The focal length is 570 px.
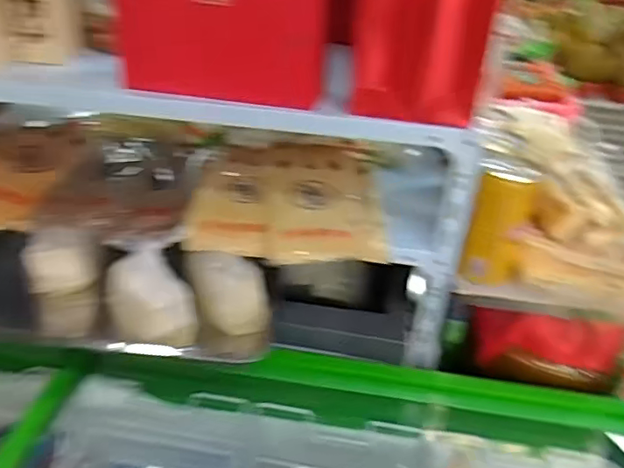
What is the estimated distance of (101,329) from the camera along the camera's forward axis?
95.5 cm

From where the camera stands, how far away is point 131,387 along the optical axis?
3.000 feet

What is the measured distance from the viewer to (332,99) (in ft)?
2.710

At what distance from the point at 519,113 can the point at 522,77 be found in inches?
4.96

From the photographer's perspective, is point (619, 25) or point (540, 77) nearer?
point (540, 77)

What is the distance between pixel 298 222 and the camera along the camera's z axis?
862 mm

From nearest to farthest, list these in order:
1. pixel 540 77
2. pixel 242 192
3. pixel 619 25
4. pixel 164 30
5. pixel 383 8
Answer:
1. pixel 383 8
2. pixel 164 30
3. pixel 242 192
4. pixel 540 77
5. pixel 619 25

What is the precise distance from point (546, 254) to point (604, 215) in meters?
0.097

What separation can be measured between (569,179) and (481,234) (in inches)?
6.59

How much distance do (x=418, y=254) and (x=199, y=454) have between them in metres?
0.481

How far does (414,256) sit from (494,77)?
0.623m

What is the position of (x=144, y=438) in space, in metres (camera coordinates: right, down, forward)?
(-0.269, 0.328, 0.928)

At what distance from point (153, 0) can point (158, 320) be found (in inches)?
17.99

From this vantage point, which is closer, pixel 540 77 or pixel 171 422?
pixel 171 422

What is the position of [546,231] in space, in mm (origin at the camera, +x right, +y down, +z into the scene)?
(362, -6, 885)

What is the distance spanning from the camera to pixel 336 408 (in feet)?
3.251

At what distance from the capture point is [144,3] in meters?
0.771

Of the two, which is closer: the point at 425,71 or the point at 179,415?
the point at 425,71

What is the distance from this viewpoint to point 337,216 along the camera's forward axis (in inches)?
34.41

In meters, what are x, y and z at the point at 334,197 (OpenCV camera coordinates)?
(0.036, -0.060, 0.907)

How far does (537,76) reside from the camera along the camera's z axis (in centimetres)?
131.2

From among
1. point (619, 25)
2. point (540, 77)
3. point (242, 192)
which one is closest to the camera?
point (242, 192)

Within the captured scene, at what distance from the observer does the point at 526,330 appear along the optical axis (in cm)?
105.4
